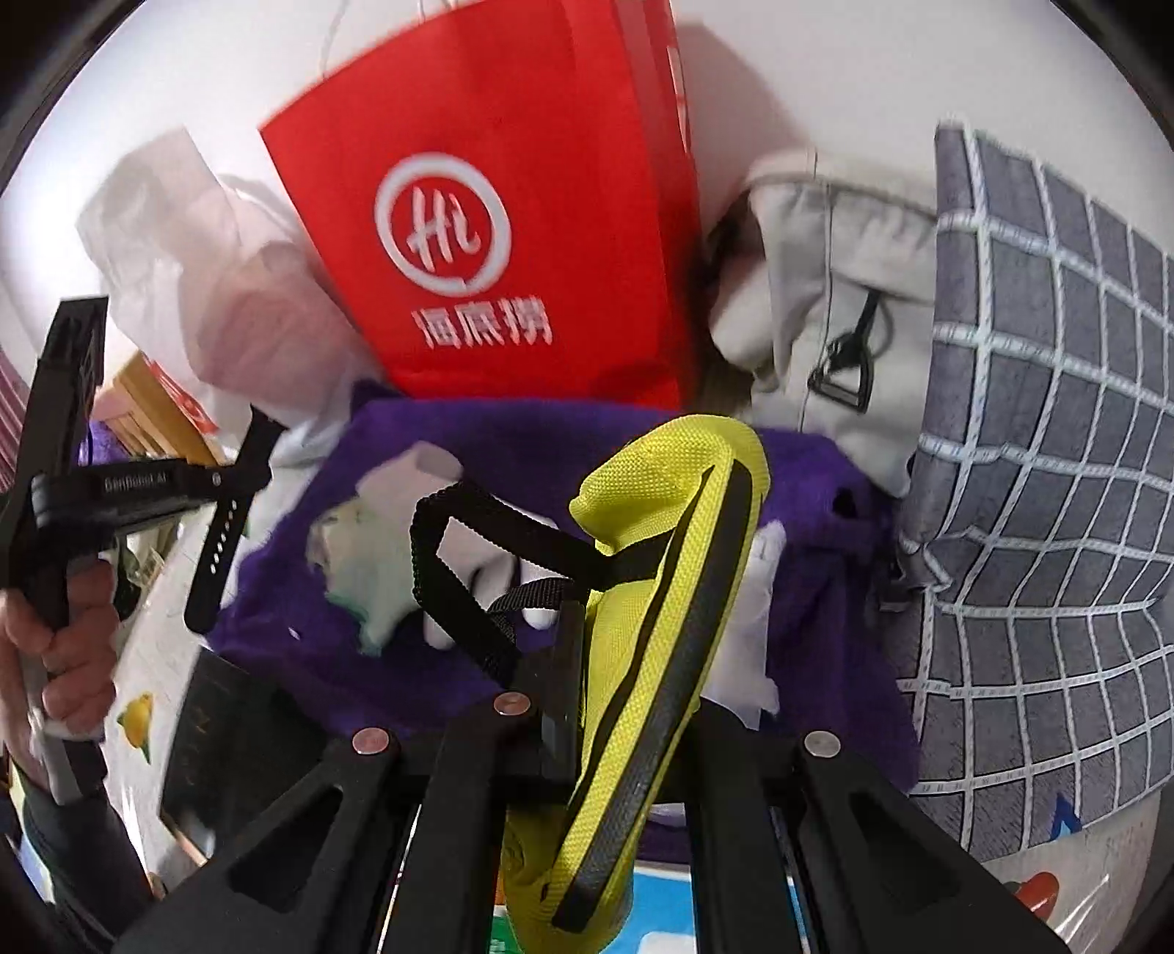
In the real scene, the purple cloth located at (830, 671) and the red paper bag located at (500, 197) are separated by 25.4 cm, point to point.
